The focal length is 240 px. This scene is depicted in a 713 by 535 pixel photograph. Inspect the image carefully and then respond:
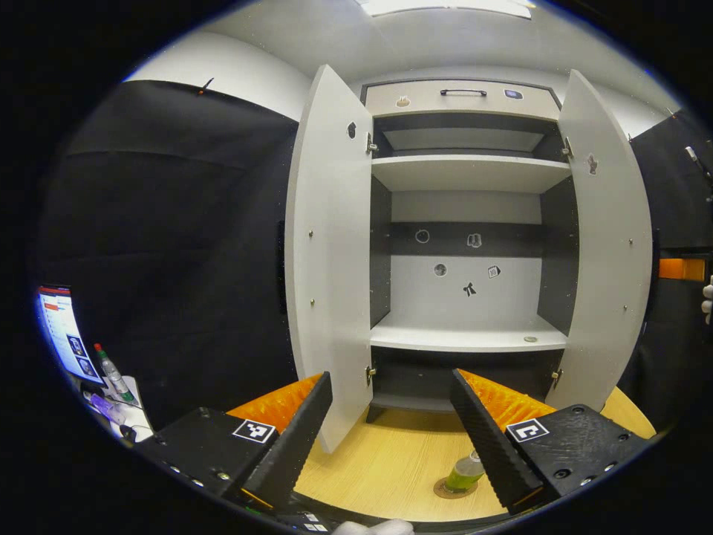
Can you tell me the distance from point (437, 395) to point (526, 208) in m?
0.664

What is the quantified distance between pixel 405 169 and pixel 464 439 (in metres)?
0.788

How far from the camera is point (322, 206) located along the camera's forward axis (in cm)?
31.0

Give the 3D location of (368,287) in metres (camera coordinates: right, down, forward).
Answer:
(0.024, 0.045, 0.478)

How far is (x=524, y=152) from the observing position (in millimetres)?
523

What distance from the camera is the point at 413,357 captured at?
0.713 meters

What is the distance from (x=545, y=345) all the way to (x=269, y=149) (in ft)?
4.084

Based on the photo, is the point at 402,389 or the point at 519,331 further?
the point at 402,389

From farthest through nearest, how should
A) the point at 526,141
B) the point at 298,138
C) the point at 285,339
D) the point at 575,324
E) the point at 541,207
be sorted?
the point at 285,339, the point at 541,207, the point at 526,141, the point at 575,324, the point at 298,138

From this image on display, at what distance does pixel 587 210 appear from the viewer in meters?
0.277

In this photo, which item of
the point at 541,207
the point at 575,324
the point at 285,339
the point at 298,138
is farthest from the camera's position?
the point at 285,339

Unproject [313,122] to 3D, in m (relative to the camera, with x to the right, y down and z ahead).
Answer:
(-0.066, -0.216, 0.258)

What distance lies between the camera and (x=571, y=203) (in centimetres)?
34.2

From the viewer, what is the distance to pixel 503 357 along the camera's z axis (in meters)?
0.603

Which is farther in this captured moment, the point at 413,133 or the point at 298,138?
the point at 413,133

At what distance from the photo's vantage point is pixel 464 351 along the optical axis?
16.70 inches

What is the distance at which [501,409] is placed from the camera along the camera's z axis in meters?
0.081

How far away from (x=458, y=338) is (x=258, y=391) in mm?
930

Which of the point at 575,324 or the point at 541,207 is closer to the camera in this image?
the point at 575,324

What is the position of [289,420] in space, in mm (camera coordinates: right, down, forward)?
(-36, 83, 90)

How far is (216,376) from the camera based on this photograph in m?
0.748

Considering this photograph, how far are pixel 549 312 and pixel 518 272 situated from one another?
0.171 m

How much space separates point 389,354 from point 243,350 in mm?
603
